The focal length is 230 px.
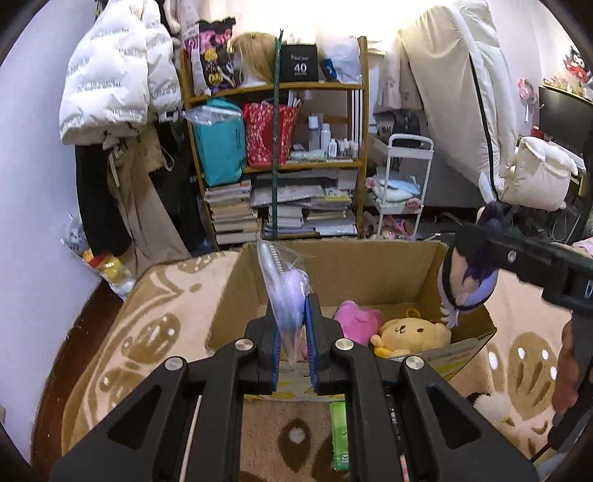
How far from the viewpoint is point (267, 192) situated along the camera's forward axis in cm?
94.2

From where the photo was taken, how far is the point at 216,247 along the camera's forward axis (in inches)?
41.09

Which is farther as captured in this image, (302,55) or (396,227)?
(396,227)

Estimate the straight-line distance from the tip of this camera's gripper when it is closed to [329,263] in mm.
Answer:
143

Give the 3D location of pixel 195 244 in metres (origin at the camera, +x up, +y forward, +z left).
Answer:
(-0.013, 1.026, 0.470)

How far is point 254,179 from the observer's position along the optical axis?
92.3 cm

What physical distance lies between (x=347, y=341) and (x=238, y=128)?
2.700 ft

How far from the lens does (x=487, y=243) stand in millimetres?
88

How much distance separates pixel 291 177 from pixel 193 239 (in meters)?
0.536

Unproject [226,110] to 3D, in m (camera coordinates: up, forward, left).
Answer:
(0.468, 0.694, 0.237)

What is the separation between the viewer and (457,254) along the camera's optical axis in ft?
0.369

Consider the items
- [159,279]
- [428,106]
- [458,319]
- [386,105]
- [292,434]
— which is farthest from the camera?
[386,105]

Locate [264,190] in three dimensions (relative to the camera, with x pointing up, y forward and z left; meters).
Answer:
(0.216, 0.942, 0.121)

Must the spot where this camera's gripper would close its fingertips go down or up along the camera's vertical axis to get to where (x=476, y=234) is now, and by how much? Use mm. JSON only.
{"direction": "up", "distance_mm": 39}

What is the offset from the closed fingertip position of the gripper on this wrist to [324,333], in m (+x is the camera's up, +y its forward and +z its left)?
(-0.002, -0.044, -0.013)

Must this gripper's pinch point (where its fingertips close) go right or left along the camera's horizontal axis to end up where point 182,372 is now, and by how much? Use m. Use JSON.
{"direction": "left", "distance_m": 0.036}

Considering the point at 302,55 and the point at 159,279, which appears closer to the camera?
the point at 159,279

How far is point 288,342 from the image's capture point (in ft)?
0.324

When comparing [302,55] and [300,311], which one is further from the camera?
[302,55]

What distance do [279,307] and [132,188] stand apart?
0.893 metres

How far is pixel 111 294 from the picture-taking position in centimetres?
87.9

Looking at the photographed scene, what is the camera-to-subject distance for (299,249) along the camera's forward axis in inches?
10.23

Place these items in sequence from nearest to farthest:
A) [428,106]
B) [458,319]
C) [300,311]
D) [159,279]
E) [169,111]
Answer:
[300,311] < [458,319] < [159,279] < [169,111] < [428,106]

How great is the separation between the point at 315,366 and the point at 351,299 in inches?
9.36

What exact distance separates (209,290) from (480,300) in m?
0.359

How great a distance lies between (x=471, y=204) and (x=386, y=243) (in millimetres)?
1533

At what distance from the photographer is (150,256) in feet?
2.858
